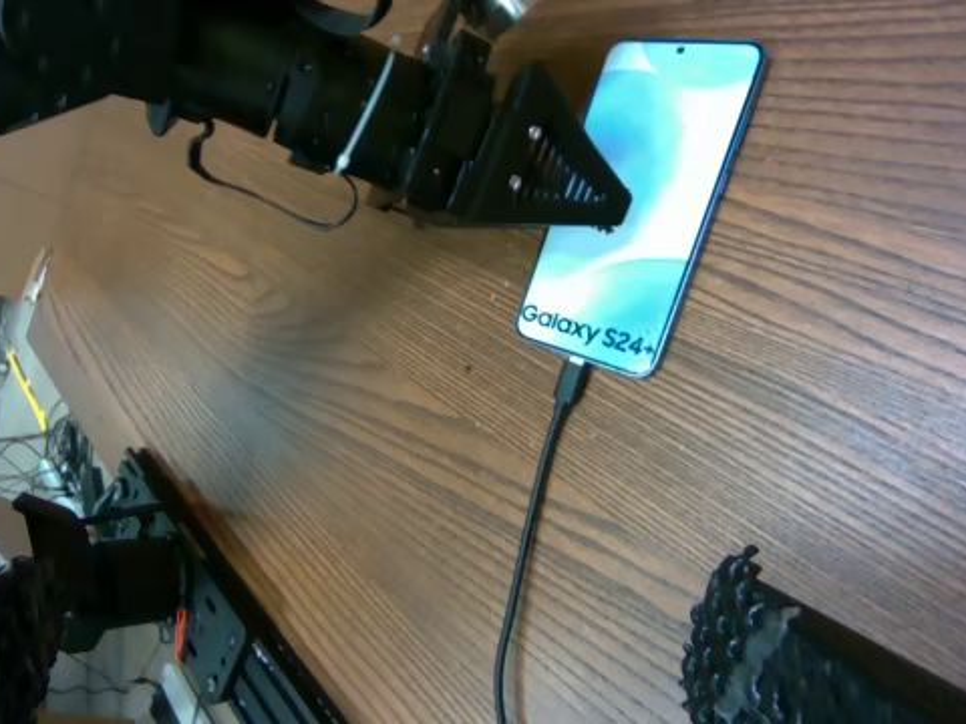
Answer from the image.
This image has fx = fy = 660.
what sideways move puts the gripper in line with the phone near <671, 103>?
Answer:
The side-to-side move that centers the gripper on the phone near <671, 103> is 13.5 cm right.
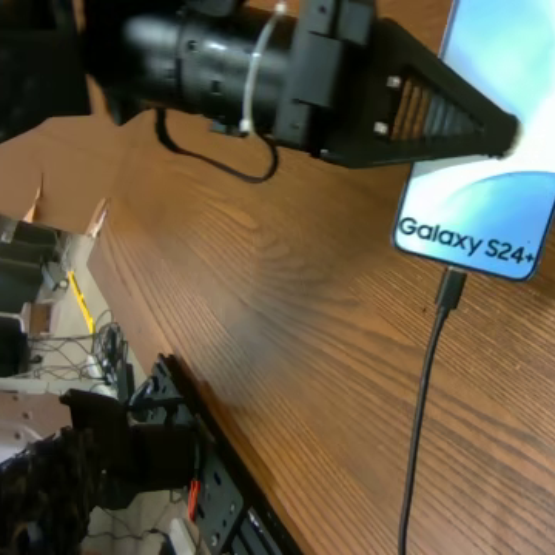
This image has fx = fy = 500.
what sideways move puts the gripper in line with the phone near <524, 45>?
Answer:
The side-to-side move that centers the gripper on the phone near <524, 45> is 8.2 cm right.
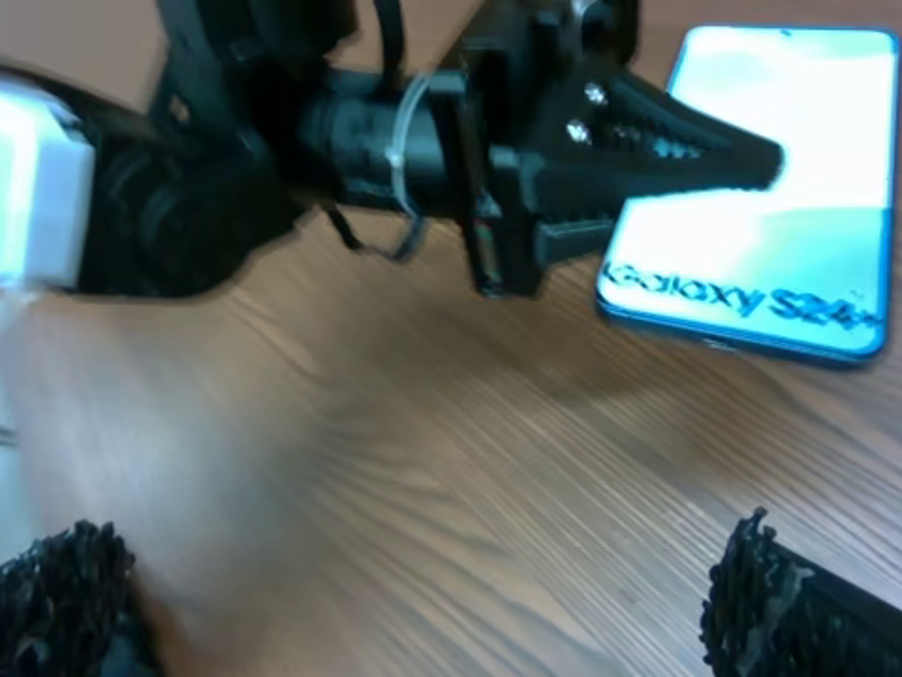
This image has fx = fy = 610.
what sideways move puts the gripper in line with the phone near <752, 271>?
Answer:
The side-to-side move that centers the gripper on the phone near <752, 271> is 9.1 cm right.
